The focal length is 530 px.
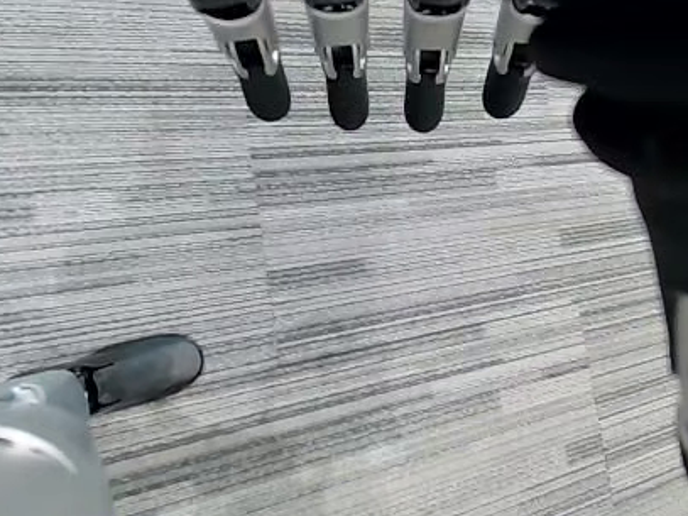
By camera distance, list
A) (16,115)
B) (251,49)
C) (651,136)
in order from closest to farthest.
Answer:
(651,136), (251,49), (16,115)

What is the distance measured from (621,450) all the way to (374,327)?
16.94 inches

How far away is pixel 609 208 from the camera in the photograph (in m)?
0.774

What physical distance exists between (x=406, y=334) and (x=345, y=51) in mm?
546

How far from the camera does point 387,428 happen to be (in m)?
0.672

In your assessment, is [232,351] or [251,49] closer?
[251,49]

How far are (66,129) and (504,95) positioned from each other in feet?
1.837

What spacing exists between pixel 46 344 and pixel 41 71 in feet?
0.950

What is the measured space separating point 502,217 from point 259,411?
407mm

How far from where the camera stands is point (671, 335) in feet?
0.247

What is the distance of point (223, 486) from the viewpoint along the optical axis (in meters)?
0.628

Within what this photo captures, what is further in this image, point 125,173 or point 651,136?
point 125,173

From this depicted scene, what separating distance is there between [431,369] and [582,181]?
369mm

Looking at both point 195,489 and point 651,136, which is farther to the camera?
point 195,489

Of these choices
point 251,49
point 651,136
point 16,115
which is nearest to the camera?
point 651,136

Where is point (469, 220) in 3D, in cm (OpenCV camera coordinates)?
(17.3, -5.2, 71.5)

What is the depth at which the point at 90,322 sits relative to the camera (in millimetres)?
611

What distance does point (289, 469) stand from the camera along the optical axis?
64.3 centimetres

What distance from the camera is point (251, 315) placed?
2.113 feet

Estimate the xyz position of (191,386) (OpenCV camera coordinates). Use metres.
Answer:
(-0.166, 0.143, 0.629)

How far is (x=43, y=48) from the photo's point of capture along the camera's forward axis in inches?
24.33

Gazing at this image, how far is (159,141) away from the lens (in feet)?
2.087

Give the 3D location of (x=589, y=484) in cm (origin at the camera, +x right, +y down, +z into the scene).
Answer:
(35.4, 32.8, 73.7)
